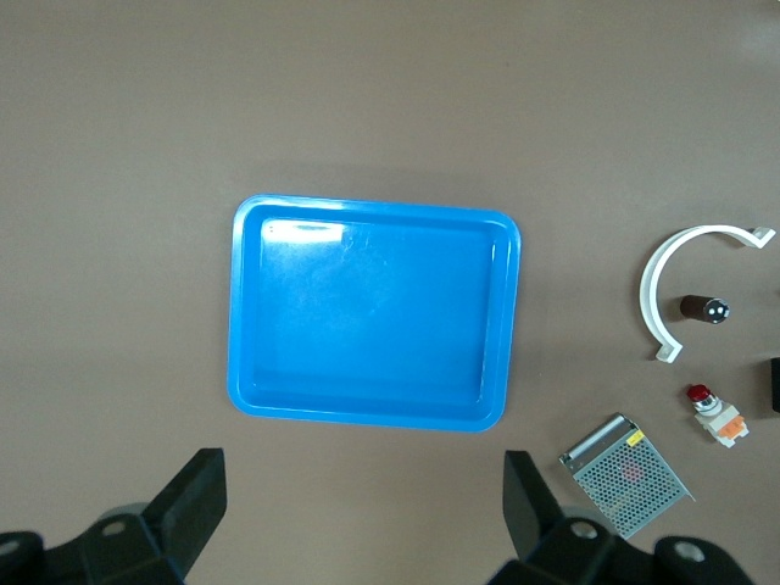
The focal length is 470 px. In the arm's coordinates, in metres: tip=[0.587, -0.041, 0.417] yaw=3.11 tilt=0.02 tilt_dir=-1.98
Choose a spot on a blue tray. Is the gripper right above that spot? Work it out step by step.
Blue tray: pixel (372, 310)
Spot straight below the gripper: (383, 325)
Error right in the picture ~ -0.014 m
Error up in the picture ~ 0.020 m
Picture right, in the arm's axes = (cos(yaw), sin(yaw)) = (cos(3.11), sin(3.11)) = (-1.000, 0.032)
Picture up, in the arm's axes = (-sin(yaw), cos(yaw)) = (-0.032, -1.000)
Move = error right * picture right + error up * picture up = -0.014 * (-1.000, 0.032) + 0.020 * (-0.032, -1.000) = (0.013, -0.020) m
New position = tip + move = (0.587, -0.041) + (0.013, -0.020) = (0.600, -0.061) m
Length of the move = sqrt(0.013**2 + (-0.020)**2) = 0.024 m
Lined up (within 0.02 m)? 0.024 >= 0.02, so no
